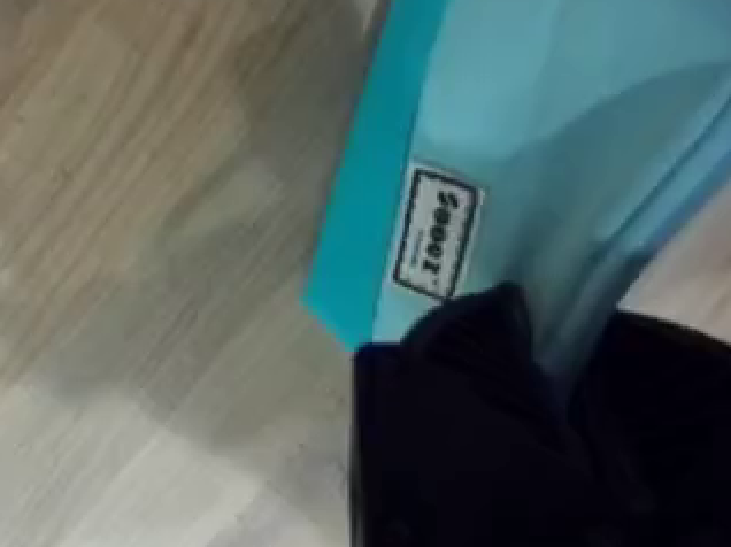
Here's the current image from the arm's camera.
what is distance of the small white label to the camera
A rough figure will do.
20 cm

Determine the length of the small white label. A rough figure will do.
3 cm

